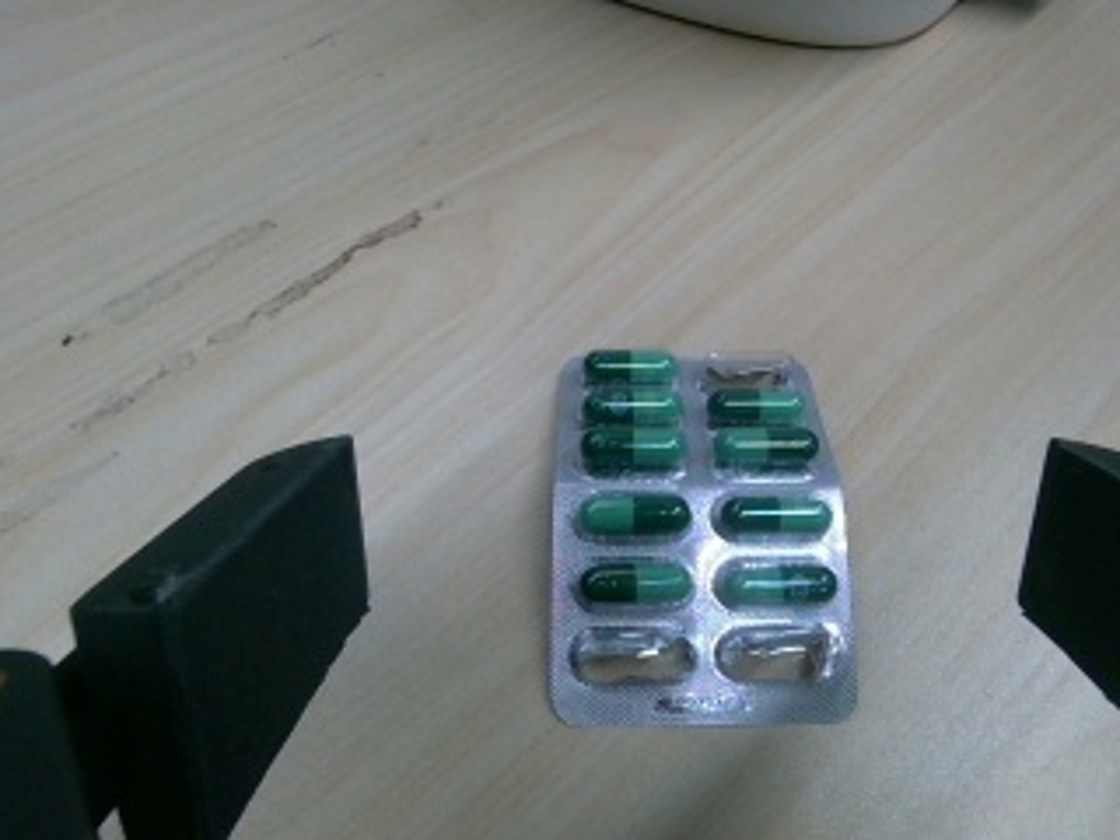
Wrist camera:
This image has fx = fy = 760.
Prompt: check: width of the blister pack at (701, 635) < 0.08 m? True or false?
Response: True.

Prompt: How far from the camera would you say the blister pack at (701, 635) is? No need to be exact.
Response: 0.15 m.

